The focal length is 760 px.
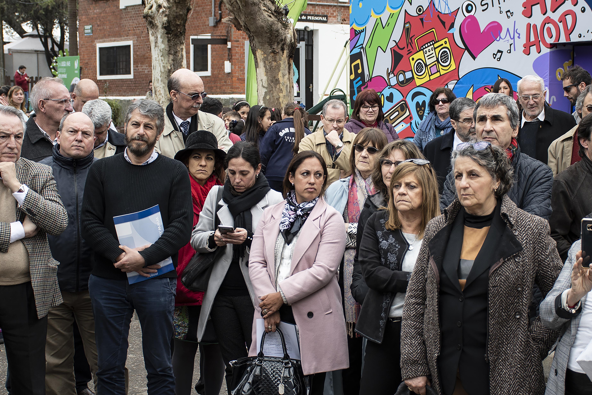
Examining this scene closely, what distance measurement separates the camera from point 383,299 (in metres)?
4.16

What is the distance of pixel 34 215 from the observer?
177 inches

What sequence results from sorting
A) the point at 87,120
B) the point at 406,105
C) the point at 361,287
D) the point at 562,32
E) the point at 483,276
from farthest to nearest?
the point at 406,105 → the point at 562,32 → the point at 87,120 → the point at 361,287 → the point at 483,276

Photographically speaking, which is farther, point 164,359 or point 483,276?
point 164,359

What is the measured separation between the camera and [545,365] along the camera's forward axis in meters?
4.95

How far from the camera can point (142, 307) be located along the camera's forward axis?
4.81 m

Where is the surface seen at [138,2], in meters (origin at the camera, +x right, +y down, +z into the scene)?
(-5.86, -7.26, 28.82)

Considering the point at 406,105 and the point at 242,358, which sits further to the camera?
the point at 406,105

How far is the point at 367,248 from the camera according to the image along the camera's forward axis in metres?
4.29

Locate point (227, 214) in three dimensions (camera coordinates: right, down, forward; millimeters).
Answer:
(-454, 116, 5092)

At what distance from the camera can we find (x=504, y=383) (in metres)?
3.41

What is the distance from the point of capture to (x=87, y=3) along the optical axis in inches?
1274

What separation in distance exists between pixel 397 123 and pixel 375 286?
9827 millimetres

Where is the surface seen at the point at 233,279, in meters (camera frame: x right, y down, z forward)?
(-0.41, 0.54, 5.02)

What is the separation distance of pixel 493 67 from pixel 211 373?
26.2ft

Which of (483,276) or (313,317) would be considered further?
(313,317)

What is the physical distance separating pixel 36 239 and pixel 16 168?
44cm

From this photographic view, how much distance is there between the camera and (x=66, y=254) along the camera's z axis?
5160 mm

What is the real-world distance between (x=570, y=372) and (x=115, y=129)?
440cm

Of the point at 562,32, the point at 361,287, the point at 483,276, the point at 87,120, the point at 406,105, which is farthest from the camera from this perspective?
the point at 406,105

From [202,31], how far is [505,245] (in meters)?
24.6

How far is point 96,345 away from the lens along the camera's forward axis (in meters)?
5.02

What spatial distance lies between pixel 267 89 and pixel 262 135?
485 centimetres
